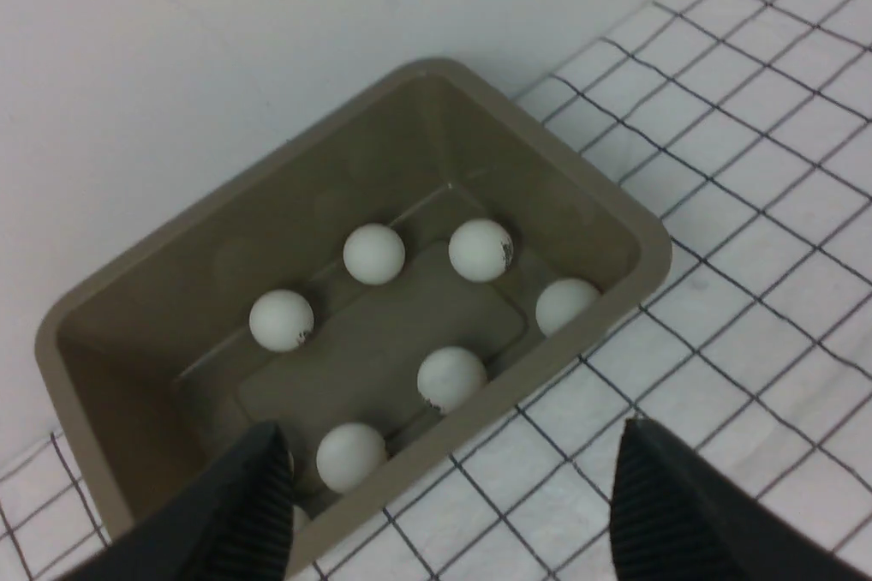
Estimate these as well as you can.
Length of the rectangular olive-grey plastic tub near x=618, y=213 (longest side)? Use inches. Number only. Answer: 11.5
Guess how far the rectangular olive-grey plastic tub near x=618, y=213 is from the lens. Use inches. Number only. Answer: 15.4
